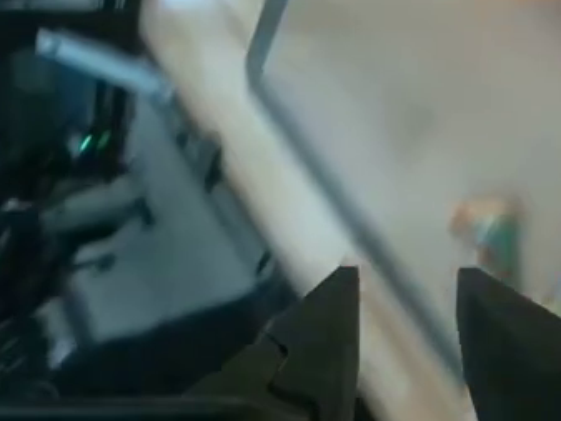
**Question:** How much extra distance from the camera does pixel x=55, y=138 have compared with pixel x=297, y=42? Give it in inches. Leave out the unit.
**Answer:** 14.9

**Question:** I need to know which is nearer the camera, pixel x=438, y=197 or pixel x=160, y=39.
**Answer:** pixel x=438, y=197

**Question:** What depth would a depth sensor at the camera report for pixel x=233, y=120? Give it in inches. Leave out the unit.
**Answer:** 20.6

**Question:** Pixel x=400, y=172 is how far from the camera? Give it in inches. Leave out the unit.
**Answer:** 14.0

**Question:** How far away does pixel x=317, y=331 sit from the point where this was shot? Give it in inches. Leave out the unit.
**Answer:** 3.0

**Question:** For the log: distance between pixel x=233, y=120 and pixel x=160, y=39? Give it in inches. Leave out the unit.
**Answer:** 6.6

